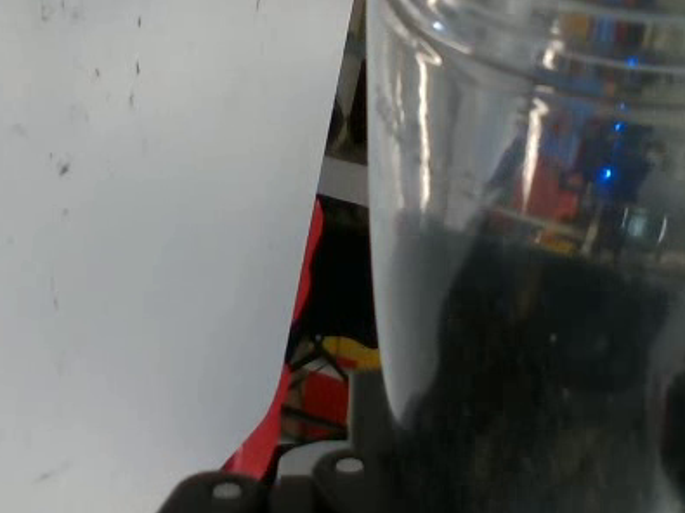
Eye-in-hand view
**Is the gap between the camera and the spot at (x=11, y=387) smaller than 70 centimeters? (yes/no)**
yes

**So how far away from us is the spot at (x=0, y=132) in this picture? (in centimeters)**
31.8 centimeters

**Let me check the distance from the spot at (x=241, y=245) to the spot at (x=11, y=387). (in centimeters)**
21.7 centimeters

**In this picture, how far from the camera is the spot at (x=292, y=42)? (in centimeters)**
56.0 centimeters

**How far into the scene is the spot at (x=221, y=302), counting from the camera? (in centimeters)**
55.9 centimeters

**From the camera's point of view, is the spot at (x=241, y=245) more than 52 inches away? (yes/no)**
no

